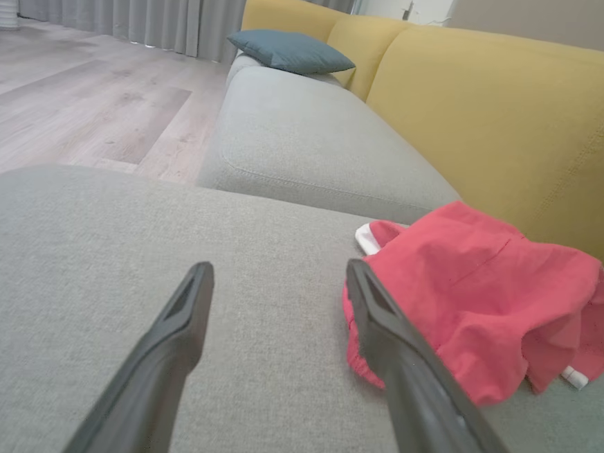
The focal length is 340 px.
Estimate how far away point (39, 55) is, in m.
2.06
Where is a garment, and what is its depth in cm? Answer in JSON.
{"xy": [503, 297], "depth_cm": 23.3}
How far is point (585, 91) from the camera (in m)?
0.56
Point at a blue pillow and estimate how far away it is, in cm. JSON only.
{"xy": [288, 51], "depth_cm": 150.8}
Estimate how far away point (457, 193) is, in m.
0.75
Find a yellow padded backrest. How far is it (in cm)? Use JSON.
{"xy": [568, 132], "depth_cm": 57.0}
